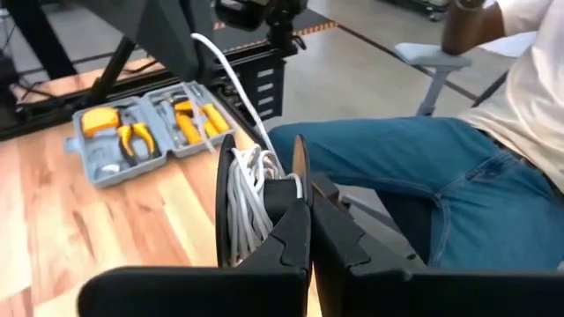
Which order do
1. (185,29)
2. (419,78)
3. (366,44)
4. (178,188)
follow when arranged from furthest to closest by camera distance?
(366,44) > (419,78) > (178,188) > (185,29)

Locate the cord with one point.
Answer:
(231, 74)

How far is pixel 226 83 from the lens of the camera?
71.1 centimetres

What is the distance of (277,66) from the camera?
0.777 m

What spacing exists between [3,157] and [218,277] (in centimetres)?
67.2

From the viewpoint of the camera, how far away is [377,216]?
3.730 ft

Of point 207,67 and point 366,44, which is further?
point 366,44

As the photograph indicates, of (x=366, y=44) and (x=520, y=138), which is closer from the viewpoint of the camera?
(x=520, y=138)

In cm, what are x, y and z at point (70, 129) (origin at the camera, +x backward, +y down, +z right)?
(-55.3, -6.2, -41.9)

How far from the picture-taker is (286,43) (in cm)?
76.2

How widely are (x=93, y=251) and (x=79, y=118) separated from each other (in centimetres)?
28.7

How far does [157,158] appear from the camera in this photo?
0.480 m

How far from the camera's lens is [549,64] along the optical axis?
63.1 centimetres

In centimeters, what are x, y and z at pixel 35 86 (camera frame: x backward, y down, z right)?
(-63.0, -16.7, -55.5)

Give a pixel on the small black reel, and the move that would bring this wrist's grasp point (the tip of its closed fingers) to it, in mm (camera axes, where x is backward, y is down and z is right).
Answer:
[225, 198], offset (-11, -3, -35)

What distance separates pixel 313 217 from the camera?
0.086 meters

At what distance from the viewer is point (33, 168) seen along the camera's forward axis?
1.579ft

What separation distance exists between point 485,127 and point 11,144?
1.005m

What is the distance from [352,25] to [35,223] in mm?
2922
